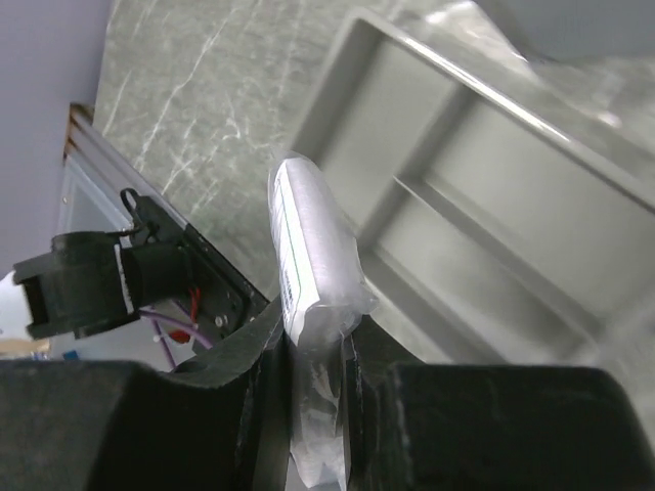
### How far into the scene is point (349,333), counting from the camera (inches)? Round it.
4 inches

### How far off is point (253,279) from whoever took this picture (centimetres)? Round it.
39 centimetres

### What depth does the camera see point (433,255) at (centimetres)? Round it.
28 centimetres

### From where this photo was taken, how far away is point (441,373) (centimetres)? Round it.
3 centimetres

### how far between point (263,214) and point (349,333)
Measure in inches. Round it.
11 inches

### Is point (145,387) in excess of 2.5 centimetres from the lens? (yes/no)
Yes

